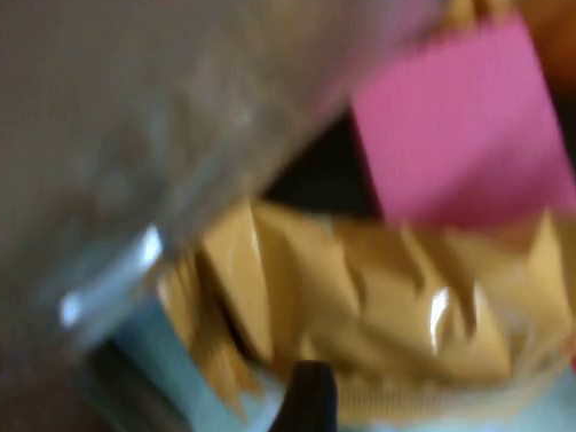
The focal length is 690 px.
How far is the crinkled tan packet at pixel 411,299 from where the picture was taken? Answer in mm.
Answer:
130
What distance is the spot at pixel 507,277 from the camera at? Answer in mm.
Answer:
131
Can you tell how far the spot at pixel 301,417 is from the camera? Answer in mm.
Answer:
90
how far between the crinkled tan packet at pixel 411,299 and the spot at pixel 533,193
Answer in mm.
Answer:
70
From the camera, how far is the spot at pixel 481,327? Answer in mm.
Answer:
130
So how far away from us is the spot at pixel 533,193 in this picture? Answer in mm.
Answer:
182
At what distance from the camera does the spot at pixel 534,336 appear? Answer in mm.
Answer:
133
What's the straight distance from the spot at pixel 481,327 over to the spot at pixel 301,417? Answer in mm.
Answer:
53
